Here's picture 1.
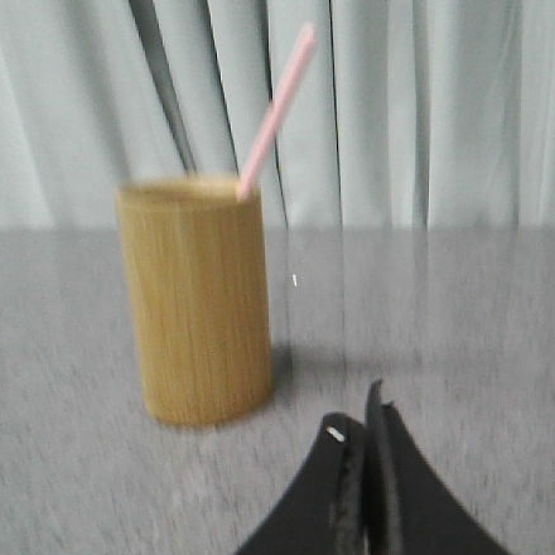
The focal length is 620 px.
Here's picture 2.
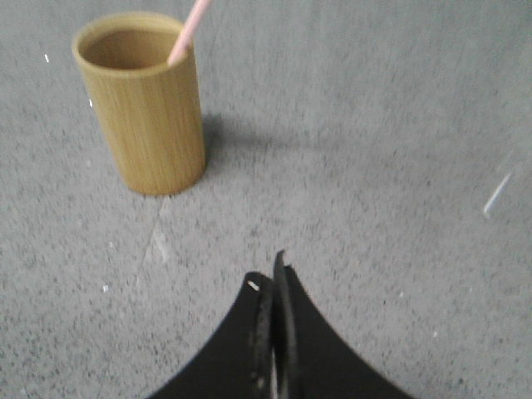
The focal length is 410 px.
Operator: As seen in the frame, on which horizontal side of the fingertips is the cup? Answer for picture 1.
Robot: left
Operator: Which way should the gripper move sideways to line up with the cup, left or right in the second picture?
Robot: left
